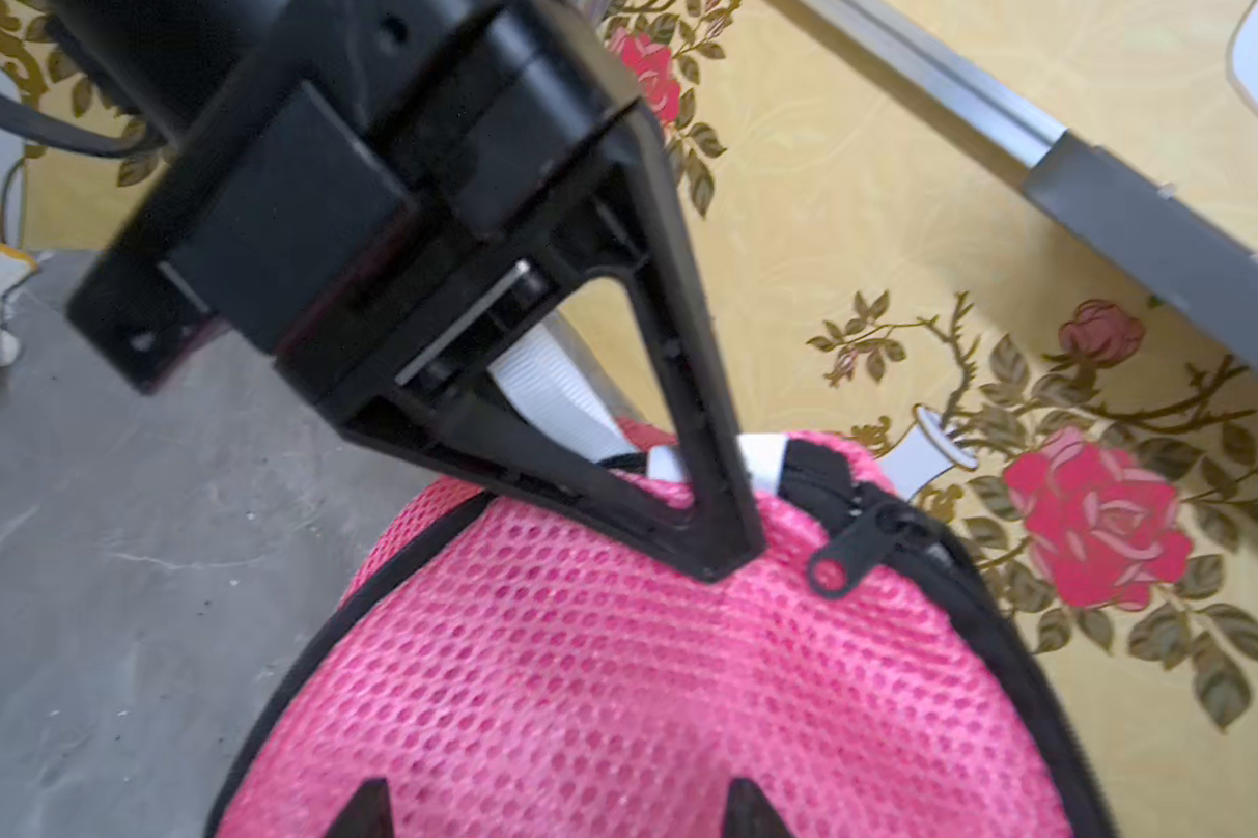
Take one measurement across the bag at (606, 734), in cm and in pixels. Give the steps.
Physical size ≈ 14.8 cm
Opposite edges: (252, 734), (1072, 734)
Size in the image = 1072 − 252 = 820 px
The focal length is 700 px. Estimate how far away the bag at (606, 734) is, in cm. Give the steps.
Depth = focal length × physical size ÷ size in the image = 700 × 14.8 ÷ 820 = 12.6 cm
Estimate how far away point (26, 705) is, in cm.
35.3
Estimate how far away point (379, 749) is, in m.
0.123
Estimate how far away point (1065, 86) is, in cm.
50.0
